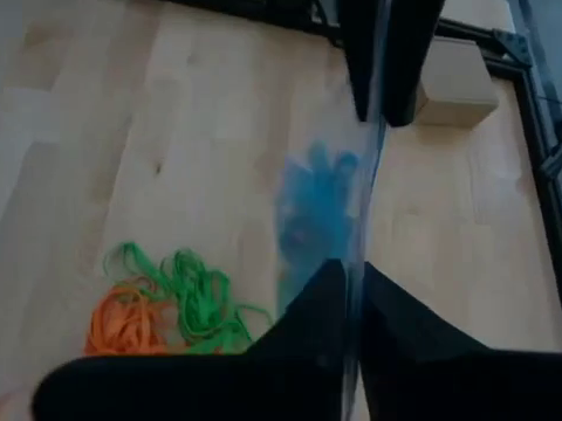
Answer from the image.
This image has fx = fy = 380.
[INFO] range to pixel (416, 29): 7.7 cm
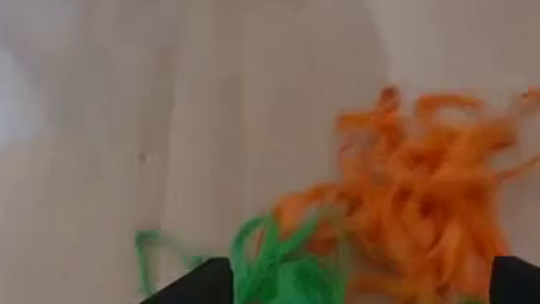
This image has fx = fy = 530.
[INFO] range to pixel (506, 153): 26.1 cm
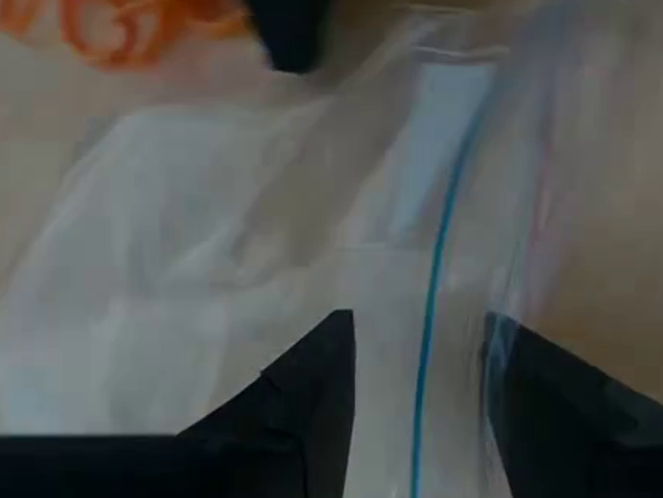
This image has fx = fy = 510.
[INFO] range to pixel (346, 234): 13.9 cm
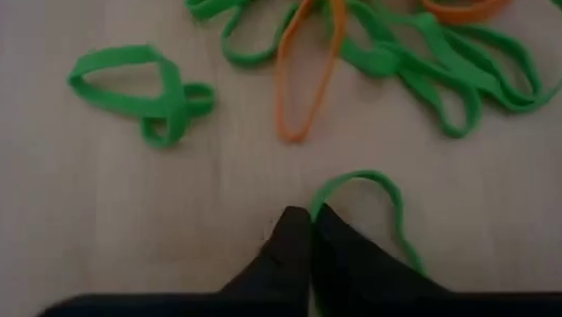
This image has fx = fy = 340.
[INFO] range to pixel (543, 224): 9.7 cm
